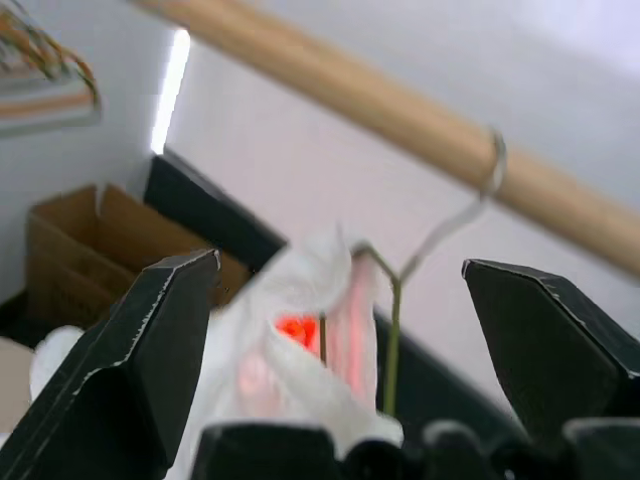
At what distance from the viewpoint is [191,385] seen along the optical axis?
80 millimetres

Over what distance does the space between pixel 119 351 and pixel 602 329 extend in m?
0.079

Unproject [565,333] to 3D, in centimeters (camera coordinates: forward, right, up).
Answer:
(6.9, 4.3, -1.6)

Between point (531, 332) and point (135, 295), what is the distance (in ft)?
0.247

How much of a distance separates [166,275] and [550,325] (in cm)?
7.3

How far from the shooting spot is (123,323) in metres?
0.065

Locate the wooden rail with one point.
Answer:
[420,110]

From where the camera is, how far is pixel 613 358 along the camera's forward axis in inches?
2.43

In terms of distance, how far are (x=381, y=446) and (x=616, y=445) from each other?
0.029 meters

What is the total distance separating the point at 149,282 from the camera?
0.075 metres

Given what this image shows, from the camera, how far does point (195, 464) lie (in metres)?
0.048

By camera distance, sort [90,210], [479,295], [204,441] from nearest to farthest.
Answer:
[204,441], [479,295], [90,210]

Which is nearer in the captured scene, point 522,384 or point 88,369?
point 88,369

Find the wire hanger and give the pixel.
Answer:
[396,284]

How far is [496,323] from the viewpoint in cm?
9.1

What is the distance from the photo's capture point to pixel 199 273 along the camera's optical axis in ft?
0.296

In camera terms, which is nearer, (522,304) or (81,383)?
(81,383)

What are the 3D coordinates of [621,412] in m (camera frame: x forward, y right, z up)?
(0.062, 0.047, -0.027)

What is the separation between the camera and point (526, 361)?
78 millimetres
